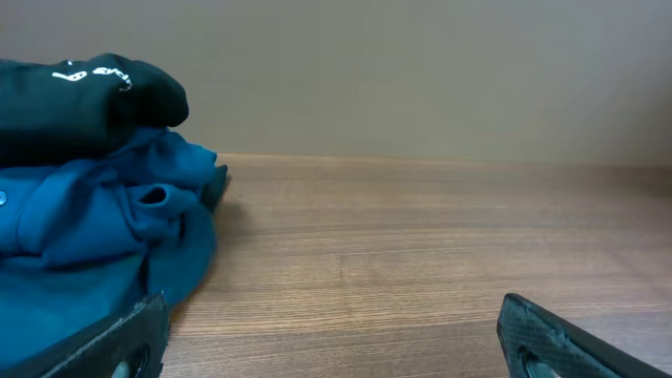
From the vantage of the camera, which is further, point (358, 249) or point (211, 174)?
point (358, 249)

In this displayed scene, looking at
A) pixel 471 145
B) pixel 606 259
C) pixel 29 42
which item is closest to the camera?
pixel 606 259

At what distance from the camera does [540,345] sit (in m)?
0.077

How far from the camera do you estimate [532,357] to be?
81 mm

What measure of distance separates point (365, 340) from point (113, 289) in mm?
204

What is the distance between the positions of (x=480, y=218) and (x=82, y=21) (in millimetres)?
635

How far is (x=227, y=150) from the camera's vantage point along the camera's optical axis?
23.85 inches

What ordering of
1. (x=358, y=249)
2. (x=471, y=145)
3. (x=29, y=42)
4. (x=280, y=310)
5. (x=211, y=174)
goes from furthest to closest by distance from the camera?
(x=471, y=145), (x=29, y=42), (x=358, y=249), (x=211, y=174), (x=280, y=310)

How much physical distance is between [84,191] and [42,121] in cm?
5.3

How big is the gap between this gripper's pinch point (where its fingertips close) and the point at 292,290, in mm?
255

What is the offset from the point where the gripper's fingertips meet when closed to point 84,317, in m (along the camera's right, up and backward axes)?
(-0.170, -0.053, -0.134)

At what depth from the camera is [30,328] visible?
0.714ft

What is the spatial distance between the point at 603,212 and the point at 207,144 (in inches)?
26.56

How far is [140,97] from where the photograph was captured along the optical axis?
29.0 centimetres

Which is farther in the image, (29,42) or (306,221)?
(29,42)

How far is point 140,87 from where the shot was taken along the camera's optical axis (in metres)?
0.284

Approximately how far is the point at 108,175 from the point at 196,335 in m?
0.149

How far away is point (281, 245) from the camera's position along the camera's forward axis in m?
0.397

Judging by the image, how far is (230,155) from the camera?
59.2cm

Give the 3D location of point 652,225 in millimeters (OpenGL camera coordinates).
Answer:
(498, -56, -531)

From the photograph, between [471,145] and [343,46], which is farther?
[471,145]

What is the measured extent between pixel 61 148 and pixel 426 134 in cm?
55.4

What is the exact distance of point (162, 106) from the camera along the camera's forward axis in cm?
32.4

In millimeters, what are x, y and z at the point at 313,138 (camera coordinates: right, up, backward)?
(-42, 94, -619)

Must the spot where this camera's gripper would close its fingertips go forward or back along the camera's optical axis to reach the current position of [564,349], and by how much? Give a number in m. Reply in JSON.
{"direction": "back", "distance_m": 0.027}

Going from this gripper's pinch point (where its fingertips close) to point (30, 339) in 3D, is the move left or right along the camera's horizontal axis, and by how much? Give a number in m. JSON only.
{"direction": "left", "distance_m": 0.192}

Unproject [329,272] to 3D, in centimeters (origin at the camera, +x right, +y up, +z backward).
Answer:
(-0.8, -8.9, -36.6)
